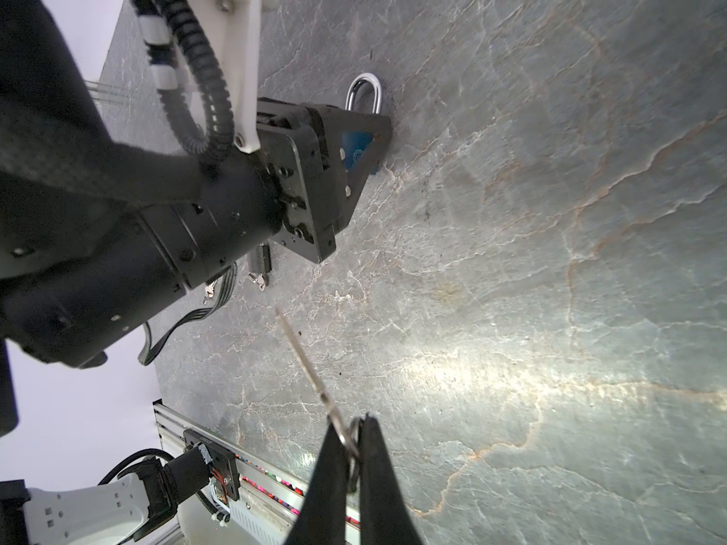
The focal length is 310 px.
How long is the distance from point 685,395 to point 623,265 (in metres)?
0.059

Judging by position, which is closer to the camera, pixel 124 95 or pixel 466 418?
pixel 466 418

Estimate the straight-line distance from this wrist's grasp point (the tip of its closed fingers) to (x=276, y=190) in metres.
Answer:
0.110

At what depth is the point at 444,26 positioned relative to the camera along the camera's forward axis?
0.180 m

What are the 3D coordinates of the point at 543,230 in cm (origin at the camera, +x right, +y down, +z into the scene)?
(9.6, -2.1, 16.7)

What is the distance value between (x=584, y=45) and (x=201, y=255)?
19.6cm

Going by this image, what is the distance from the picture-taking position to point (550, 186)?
6.37 inches

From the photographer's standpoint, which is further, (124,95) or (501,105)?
(124,95)

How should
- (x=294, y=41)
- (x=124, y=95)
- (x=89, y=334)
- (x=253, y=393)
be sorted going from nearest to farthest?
(x=89, y=334) < (x=294, y=41) < (x=253, y=393) < (x=124, y=95)

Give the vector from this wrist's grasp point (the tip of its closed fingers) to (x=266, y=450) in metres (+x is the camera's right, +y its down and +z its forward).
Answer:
(-0.123, 0.172, 0.310)

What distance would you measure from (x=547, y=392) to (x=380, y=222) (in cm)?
14.5

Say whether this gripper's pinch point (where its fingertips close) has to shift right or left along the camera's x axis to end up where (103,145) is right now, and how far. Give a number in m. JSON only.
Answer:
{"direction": "left", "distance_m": 0.058}

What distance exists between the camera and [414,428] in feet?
0.799

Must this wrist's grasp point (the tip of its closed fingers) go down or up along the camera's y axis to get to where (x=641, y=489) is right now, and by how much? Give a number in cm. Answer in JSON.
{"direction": "down", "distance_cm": 5.3}

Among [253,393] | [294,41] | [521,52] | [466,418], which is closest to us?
[521,52]

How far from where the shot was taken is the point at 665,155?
0.441 ft

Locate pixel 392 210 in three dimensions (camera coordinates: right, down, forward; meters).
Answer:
(0.021, -0.042, 0.223)

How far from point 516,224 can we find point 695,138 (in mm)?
73

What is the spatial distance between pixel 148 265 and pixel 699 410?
0.785ft

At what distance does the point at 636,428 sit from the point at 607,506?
0.154ft

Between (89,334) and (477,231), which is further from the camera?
(477,231)

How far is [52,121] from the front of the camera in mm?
60

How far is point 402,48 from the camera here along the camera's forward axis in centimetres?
19.8

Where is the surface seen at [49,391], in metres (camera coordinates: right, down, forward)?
(-0.633, 0.225, 0.596)

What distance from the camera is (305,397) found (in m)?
0.330

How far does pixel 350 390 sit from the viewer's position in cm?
28.4

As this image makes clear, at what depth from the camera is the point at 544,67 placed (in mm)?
155
